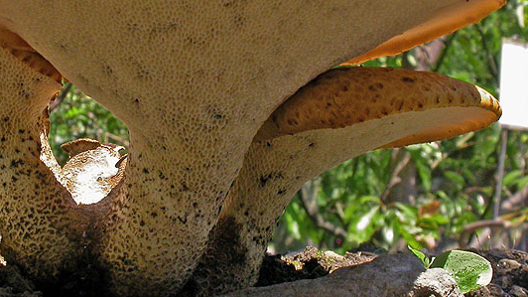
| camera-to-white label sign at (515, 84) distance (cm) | 90.1 |
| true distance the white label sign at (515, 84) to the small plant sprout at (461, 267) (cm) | 48.8 |
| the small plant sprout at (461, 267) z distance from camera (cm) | 46.7 |
